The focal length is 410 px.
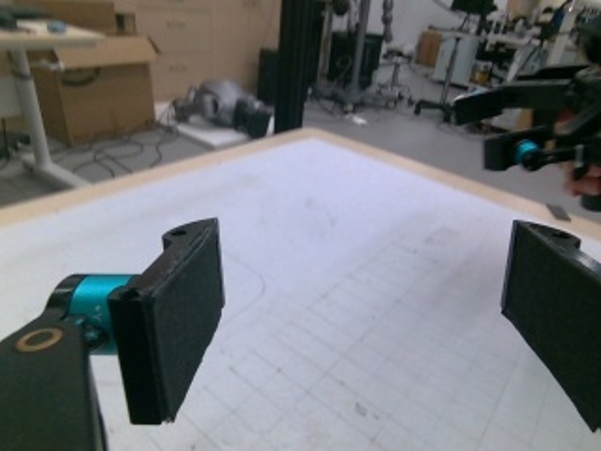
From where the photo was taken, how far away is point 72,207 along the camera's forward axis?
0.415 metres

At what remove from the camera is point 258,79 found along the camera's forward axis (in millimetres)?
3274

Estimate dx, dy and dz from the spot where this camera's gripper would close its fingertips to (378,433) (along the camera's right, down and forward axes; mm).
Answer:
(29, 111, 117)

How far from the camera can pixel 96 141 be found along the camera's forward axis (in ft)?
7.509

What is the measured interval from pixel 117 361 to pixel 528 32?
4389 mm

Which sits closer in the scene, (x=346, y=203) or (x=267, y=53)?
(x=346, y=203)

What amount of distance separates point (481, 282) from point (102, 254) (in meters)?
0.334

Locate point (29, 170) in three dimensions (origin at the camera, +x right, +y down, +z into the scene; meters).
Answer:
(-1.216, -0.249, 1.890)

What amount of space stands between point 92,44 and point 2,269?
1350 millimetres

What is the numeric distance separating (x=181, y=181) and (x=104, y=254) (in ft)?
0.521

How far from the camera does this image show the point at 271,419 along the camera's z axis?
0.232 meters

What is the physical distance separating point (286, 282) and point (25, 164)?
199.1 cm

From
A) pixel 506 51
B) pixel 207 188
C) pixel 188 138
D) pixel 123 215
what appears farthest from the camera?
pixel 506 51

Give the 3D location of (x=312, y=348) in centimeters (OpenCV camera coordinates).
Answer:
(0.9, 8.5, 28.0)

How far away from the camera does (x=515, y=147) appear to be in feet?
0.809

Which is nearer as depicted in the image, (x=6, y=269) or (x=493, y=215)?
(x=6, y=269)

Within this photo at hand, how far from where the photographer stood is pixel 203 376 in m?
0.255

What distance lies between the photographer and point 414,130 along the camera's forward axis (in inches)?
125.45

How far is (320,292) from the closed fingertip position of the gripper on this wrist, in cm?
22.6

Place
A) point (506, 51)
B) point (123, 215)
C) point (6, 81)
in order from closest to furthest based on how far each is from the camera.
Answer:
1. point (123, 215)
2. point (6, 81)
3. point (506, 51)

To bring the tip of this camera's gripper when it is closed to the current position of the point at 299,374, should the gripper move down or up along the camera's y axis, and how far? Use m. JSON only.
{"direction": "down", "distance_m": 0.088}

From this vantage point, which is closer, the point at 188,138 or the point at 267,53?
the point at 188,138

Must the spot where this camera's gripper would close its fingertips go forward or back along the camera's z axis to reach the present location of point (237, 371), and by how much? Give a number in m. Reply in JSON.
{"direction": "forward", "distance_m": 0.147}

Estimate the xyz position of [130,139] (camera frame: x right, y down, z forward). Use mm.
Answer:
(-964, -487, 2373)

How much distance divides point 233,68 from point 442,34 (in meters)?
1.843

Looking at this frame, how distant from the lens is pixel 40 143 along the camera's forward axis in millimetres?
1749

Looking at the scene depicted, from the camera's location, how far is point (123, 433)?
220mm
